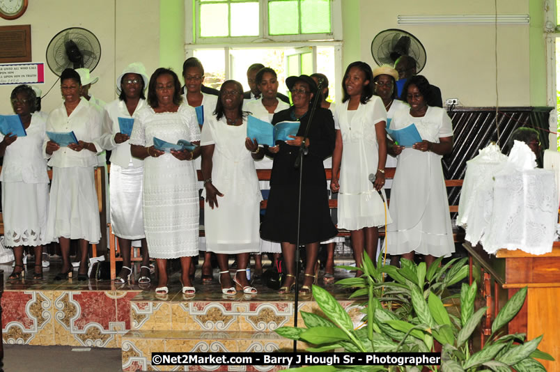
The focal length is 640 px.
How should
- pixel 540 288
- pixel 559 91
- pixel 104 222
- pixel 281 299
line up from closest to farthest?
pixel 540 288 < pixel 281 299 < pixel 104 222 < pixel 559 91

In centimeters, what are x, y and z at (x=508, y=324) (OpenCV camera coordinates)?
(94, 57, 266)

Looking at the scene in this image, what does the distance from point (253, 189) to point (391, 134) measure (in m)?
1.13

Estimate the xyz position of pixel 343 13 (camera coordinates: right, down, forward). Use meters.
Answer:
(0.83, -2.28, 8.52)

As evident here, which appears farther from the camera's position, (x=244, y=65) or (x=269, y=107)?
(x=244, y=65)

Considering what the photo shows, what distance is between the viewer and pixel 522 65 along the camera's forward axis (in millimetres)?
8352

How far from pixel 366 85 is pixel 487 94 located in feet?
13.6

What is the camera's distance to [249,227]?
195 inches

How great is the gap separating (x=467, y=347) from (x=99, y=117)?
405cm

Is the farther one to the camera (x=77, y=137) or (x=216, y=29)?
(x=216, y=29)

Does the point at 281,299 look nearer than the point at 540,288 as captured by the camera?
No

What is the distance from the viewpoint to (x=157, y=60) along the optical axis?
8695mm

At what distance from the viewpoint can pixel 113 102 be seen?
556 cm

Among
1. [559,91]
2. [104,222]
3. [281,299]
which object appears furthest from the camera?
[559,91]

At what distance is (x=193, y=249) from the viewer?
494 cm

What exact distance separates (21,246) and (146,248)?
118 cm

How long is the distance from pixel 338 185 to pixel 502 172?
2.32 metres

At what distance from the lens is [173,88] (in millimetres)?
4859

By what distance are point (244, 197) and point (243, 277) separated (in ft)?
2.05

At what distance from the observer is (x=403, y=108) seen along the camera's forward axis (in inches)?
201

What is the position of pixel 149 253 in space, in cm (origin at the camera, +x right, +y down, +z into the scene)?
(-102, 53, 505)

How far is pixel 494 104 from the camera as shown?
328 inches

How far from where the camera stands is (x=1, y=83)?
8.82m
